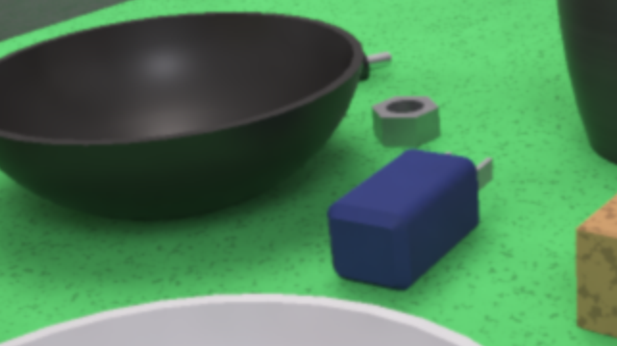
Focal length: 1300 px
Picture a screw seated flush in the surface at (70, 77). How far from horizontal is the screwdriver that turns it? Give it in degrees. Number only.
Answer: 27
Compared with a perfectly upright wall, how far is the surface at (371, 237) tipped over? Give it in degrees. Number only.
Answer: 0
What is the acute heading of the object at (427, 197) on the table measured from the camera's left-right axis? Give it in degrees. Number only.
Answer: 57
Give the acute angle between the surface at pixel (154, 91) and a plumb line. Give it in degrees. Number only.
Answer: 41
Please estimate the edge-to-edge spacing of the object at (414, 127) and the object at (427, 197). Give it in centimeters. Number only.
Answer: 4.0
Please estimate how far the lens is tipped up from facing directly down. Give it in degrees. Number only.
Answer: 68
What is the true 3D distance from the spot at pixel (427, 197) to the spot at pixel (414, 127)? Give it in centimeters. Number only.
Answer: 8.6
